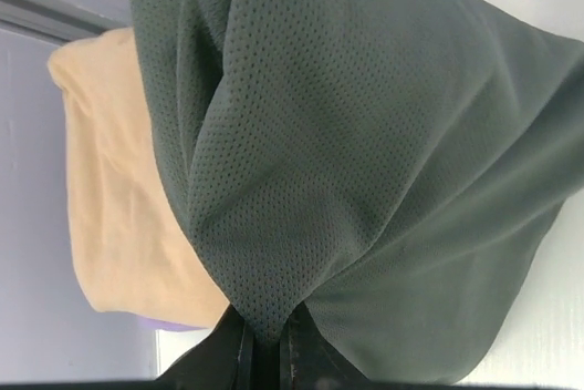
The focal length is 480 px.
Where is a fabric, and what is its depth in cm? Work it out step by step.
Pixel: (142, 277)
Edge pixels: (66, 45), (163, 320)
Size in the image = √((163 - 66)² + (320 - 45)²) = 292 px
Physical size ≈ 22.7 cm
Distance = focal length · physical size / size in the image = 480 · 22.7 / 292 = 37.3 cm
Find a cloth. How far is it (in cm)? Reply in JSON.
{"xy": [386, 125], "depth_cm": 12.3}
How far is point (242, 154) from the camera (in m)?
0.11
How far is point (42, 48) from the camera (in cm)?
44.6
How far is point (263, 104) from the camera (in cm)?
10.7
